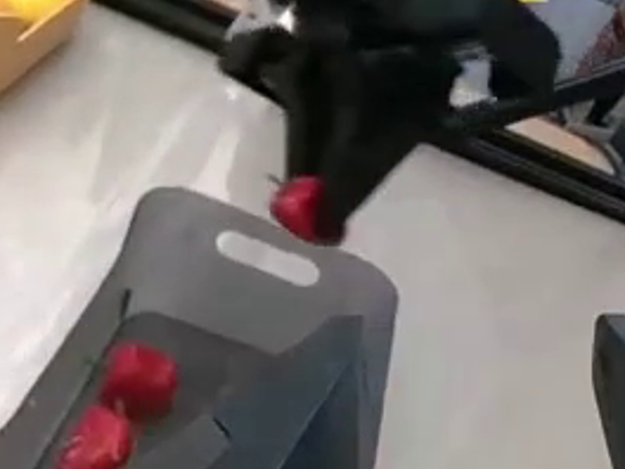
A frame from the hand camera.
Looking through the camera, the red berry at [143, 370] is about 36 centimeters away.
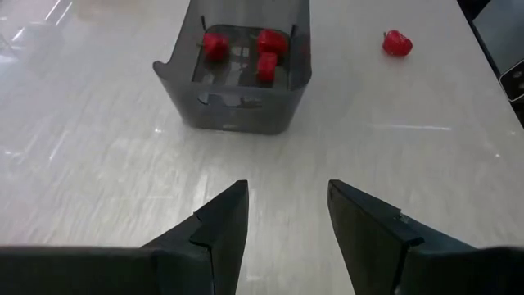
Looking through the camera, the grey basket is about 24 centimeters away.
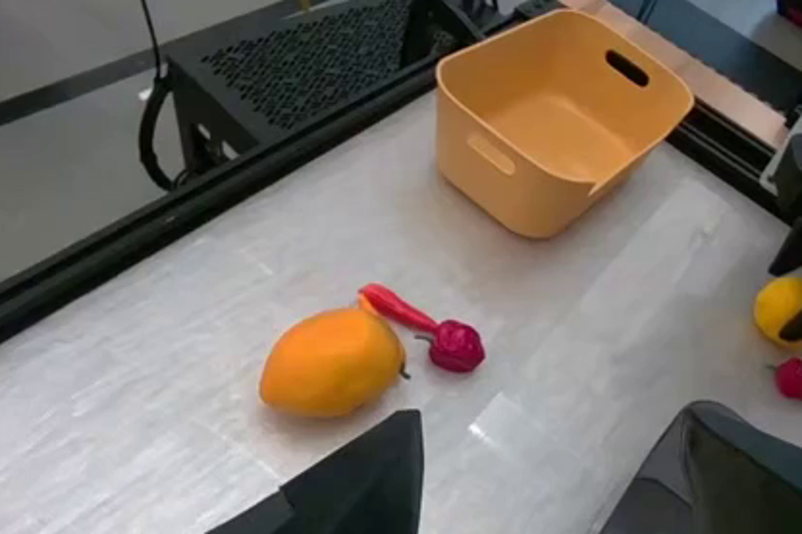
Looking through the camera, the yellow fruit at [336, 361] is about 33 centimeters away.
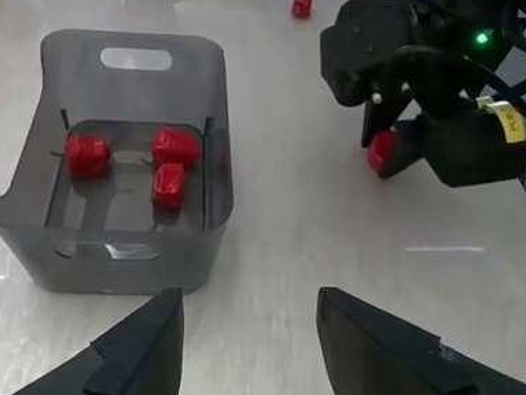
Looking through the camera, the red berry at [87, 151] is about 34 centimeters away.
